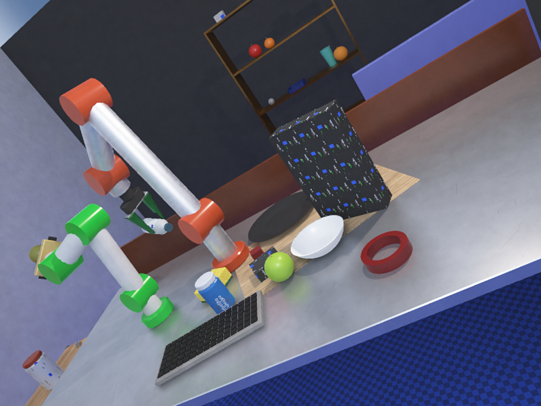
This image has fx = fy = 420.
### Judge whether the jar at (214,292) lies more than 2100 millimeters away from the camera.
No.

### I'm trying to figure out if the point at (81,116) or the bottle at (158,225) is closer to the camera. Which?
The point at (81,116).

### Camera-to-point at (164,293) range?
1435 millimeters.

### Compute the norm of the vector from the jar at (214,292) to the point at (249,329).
164 millimeters.

